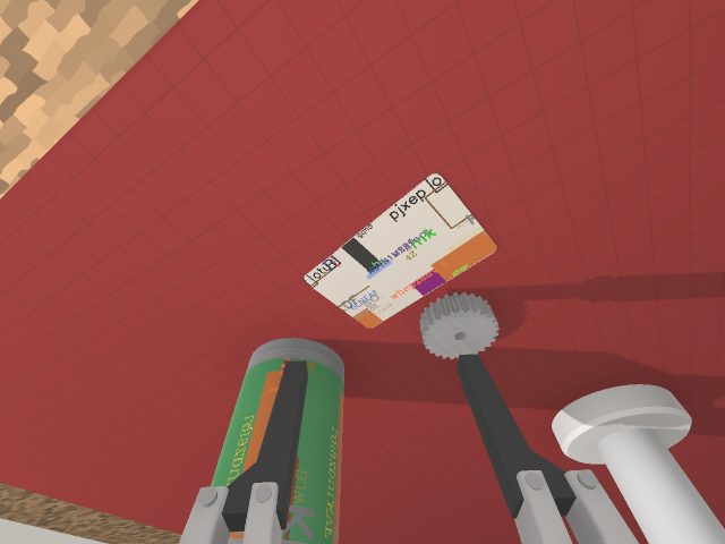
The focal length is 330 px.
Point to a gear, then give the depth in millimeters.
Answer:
[454,320], 175 millimeters

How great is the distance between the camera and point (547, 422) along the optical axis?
271mm

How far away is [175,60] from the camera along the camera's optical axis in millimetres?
112

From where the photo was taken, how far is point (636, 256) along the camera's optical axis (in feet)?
0.546

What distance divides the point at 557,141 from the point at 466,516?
47.0 cm

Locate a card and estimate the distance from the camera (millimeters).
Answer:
[402, 254], 163 millimeters

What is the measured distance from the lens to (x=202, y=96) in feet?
0.392

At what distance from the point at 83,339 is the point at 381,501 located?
35.0 cm

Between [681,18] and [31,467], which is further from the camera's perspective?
[31,467]

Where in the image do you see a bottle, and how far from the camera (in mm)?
(315, 438), 162 mm

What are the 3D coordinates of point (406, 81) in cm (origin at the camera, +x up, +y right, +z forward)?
(6.8, 1.6, 11.7)

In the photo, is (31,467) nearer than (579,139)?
No

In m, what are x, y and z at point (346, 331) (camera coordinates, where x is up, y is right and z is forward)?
(-0.036, -0.010, 0.199)

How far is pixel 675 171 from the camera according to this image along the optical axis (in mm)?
139

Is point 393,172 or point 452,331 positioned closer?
point 393,172

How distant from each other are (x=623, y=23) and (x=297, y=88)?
0.111 m

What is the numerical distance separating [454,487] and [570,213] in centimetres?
33.7

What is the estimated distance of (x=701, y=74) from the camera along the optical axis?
117 mm

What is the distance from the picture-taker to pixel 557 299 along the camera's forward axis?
185 millimetres

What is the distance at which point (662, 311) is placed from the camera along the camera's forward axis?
191 mm
